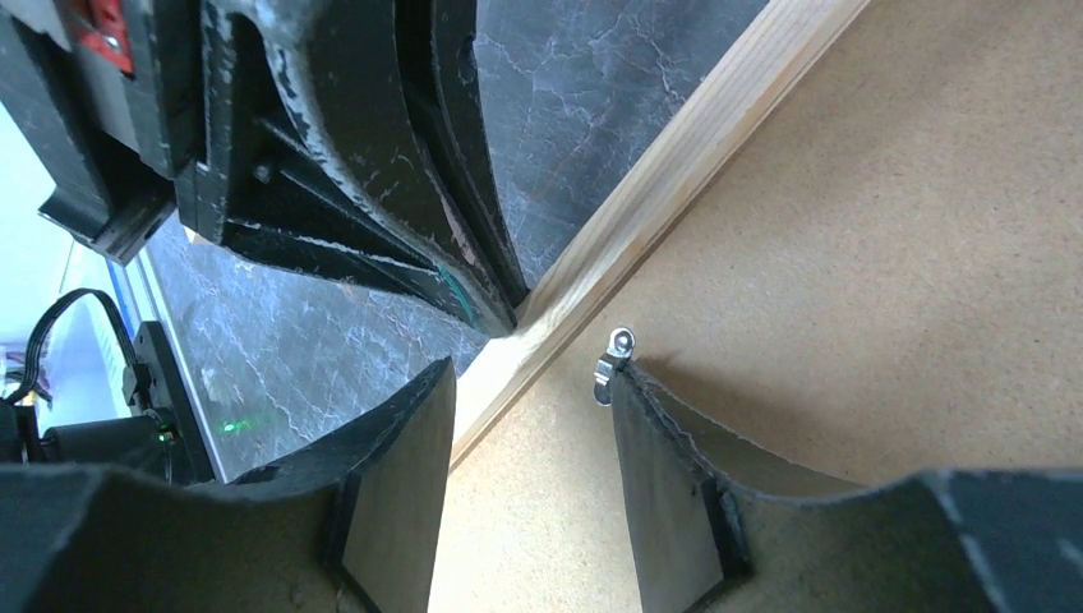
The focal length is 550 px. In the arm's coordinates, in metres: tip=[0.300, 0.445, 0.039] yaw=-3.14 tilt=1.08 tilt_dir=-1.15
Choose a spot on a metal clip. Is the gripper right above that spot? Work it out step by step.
Metal clip: pixel (622, 337)
Spot straight below the gripper: (571, 367)
Error right in the picture: about 0.018 m
Error up in the picture: about 0.009 m
Picture right, in the arm's axes = (cos(yaw), sin(yaw)) = (cos(-3.14), sin(-3.14)) = (-1.000, -0.002)
Picture up, in the arm's axes = (-sin(yaw), cos(yaw)) = (0.002, -1.000)
Move = error right * picture right + error up * picture up = 0.018 * (-1.000, -0.002) + 0.009 * (0.002, -1.000) = (-0.018, -0.009) m
Goal = tip + move = (0.300, 0.445) + (-0.018, -0.009) = (0.282, 0.436) m
Distance to move = sqrt((-0.018)^2 + (-0.009)^2) = 0.02012 m
Lined up (within 0.02 m)? 0.02012 >= 0.02, so no
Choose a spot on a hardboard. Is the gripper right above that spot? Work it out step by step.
Hardboard: pixel (851, 305)
Spot straight below the gripper: (571, 367)
Error right in the picture: about 0.075 m
Error up in the picture: about 0.016 m
Picture right, in the arm's axes = (cos(yaw), sin(yaw)) = (cos(-3.14), sin(-3.14)) = (-1.000, -0.002)
Picture up, in the arm's axes = (-sin(yaw), cos(yaw)) = (0.002, -1.000)
Move = error right * picture right + error up * picture up = 0.075 * (-1.000, -0.002) + 0.016 * (0.002, -1.000) = (-0.075, -0.016) m
Goal = tip + move = (0.300, 0.445) + (-0.075, -0.016) = (0.225, 0.429) m
Distance to move = sqrt((-0.075)^2 + (-0.016)^2) = 0.077 m
Lined up (within 0.02 m)? 0.077 >= 0.02, so no
